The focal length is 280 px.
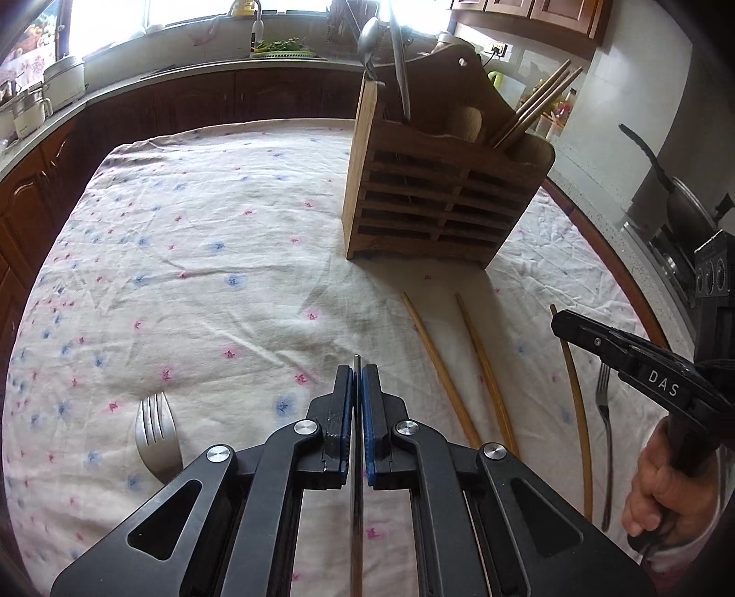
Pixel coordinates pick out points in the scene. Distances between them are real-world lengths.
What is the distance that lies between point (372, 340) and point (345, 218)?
11.1 centimetres

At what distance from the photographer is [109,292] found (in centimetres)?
16.6

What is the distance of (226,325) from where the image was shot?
17.4 centimetres

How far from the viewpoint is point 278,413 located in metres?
0.148

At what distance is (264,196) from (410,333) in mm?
194

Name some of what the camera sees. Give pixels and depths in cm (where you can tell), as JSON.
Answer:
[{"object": "thin metal utensil handle", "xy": [356, 481]}, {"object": "flowered tablecloth", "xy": [183, 275], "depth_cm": 19.0}, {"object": "metal spoon", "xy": [367, 36]}, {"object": "wooden utensil holder", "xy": [440, 197], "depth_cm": 19.0}]

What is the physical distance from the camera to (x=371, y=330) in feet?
0.632

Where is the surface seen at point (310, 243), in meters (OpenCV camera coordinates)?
(-0.036, -0.048, 0.232)

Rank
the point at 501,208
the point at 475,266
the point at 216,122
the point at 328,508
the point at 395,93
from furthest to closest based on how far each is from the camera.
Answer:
the point at 216,122, the point at 475,266, the point at 501,208, the point at 395,93, the point at 328,508

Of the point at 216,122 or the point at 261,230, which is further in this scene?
the point at 216,122

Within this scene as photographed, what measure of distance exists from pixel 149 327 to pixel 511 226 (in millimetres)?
297

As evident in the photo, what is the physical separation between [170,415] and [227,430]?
0.035 meters

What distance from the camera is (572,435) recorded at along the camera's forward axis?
16.3cm

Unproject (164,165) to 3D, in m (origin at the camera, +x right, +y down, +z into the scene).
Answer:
(-0.252, -0.182, 0.284)

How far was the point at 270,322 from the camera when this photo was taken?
182 mm

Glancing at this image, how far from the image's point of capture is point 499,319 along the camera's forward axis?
222 millimetres

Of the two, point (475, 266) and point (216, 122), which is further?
point (216, 122)

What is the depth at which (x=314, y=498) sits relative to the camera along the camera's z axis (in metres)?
0.123
